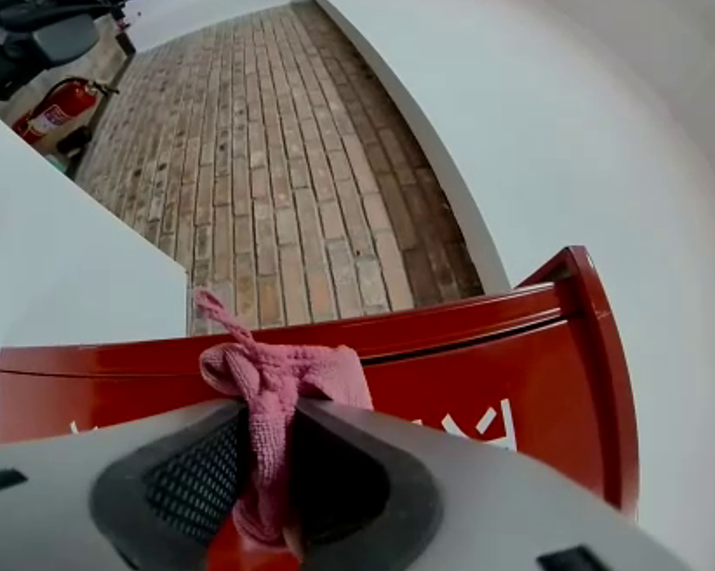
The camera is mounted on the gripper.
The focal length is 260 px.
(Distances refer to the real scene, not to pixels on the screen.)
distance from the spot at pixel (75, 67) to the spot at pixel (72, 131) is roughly 576 mm
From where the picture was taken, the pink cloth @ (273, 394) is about 103 mm away.
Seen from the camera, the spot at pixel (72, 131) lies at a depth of 620 mm.
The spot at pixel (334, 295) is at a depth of 604 mm.
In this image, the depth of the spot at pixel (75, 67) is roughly 617 mm.
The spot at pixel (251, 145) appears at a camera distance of 736 mm.
